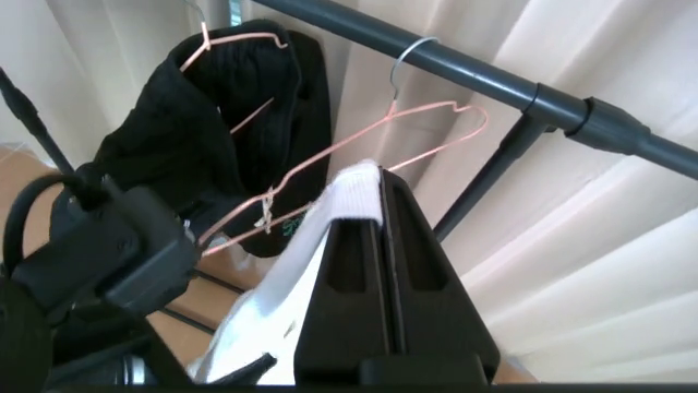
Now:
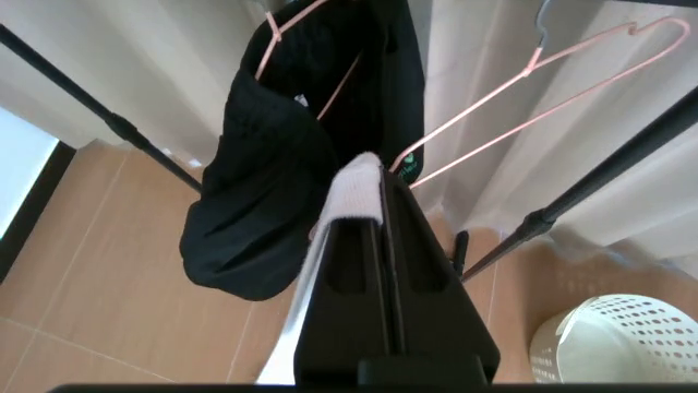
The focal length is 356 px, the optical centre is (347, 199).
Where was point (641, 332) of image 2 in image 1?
out of view
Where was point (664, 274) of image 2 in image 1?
[513, 369]
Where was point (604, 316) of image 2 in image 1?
out of view
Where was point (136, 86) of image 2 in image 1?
[52, 80]
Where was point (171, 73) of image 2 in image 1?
[97, 76]
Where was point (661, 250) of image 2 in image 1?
[510, 343]
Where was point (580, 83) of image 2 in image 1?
[451, 171]
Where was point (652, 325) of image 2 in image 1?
out of view
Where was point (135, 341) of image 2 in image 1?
out of view
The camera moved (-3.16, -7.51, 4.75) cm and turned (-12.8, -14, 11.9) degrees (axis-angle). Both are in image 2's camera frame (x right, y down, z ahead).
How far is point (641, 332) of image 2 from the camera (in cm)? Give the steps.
Same point in image 1: out of view, so can't triangulate
Depth by eye ≈ 104.5 cm
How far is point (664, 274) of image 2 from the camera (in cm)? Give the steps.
Same point in image 1: (513, 369)
Lens distortion: small
With the camera's turn undone = (513, 369) rotated by (12.8, 14, -11.9) degrees = (645, 250)
Shift in y = 250 − 274 = -24 px
Pixels from centre = 250 − 199 = 51 px
Depth = (focal length × move down − pixels from centre × move ahead) / shift = (356 × (-7.51) − 51 × 4.75) / (-24) = (-2673.56 − 242.25) / (-24) = -2915.81 / (-24) = 121.5 cm
